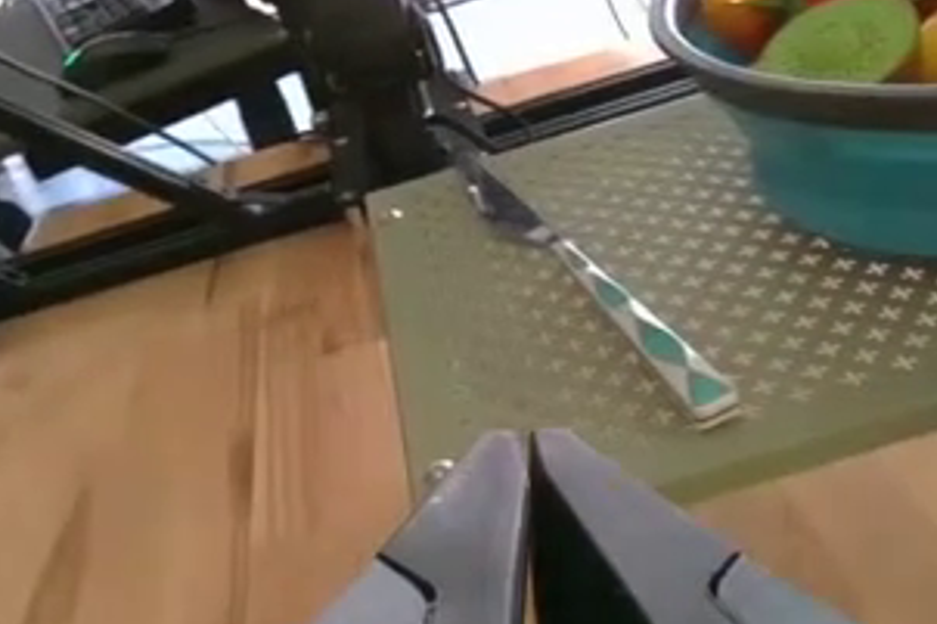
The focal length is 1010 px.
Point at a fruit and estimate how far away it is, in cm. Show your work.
Location: (845, 41)
Edge pixels: (774, 37), (916, 37)
Size in the image = 916 − 774 = 142 px
Real size ≈ 4.3 cm
Distance = focal length × real size ÷ size in the image = 1010 × 4.3 ÷ 142 = 30.6 cm
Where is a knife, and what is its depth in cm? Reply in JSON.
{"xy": [708, 395], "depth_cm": 29.1}
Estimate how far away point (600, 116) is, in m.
0.813
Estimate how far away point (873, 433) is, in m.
0.280
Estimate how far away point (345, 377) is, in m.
0.623
